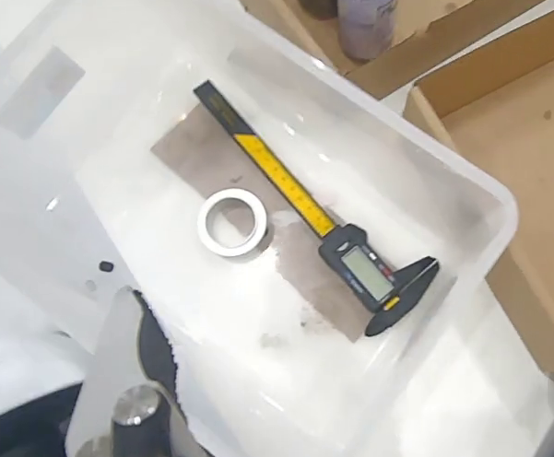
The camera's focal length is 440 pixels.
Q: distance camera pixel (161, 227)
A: 35.3 cm.
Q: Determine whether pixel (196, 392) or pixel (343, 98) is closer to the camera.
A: Pixel (343, 98).
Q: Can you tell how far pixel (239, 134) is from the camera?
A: 35.4 cm.
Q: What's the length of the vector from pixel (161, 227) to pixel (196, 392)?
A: 12.4 cm.
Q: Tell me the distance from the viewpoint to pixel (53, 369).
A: 78.6 cm.
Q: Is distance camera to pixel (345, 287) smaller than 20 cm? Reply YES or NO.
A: NO.
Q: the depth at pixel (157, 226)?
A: 35.4 cm.
